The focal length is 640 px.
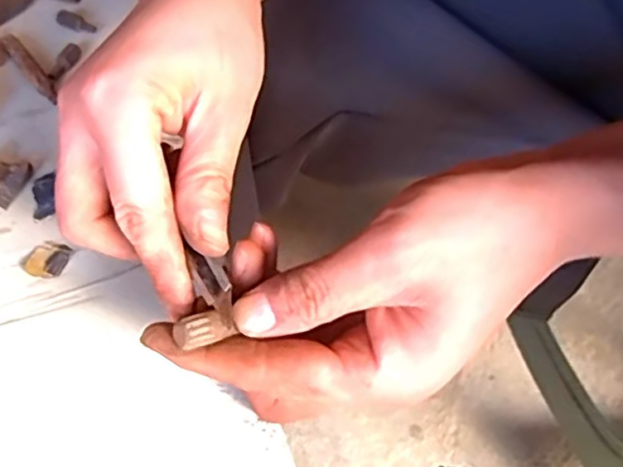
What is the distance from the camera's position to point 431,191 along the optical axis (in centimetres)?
21.8

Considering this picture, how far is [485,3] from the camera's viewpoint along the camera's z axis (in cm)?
47.7

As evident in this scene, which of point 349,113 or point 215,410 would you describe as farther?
point 349,113

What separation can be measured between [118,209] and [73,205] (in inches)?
0.91

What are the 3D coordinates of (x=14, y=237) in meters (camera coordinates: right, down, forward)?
(-0.148, 0.002, 0.300)

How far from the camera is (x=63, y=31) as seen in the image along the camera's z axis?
1.342ft

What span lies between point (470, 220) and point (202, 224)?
0.288 feet

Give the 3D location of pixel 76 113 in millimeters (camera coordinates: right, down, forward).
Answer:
(-85, -43, 222)

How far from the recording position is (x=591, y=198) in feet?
0.751

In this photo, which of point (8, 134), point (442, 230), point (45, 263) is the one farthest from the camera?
point (8, 134)

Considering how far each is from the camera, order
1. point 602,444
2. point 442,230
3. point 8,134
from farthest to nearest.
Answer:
point 602,444 > point 8,134 > point 442,230

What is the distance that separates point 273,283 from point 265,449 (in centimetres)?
7.1

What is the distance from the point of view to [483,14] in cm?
47.8

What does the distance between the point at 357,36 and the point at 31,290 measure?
1.053 feet

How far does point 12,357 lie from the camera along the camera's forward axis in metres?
0.264

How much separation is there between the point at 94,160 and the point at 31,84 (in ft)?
0.580

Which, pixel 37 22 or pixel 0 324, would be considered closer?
pixel 0 324

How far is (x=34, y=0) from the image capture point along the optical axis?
42.2 centimetres

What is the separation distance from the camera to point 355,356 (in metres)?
0.215

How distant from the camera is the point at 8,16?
1.346 feet

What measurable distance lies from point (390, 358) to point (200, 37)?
12.9cm

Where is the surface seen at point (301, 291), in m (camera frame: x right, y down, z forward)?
(-0.004, 0.020, 0.218)

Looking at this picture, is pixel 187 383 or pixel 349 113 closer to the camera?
pixel 187 383
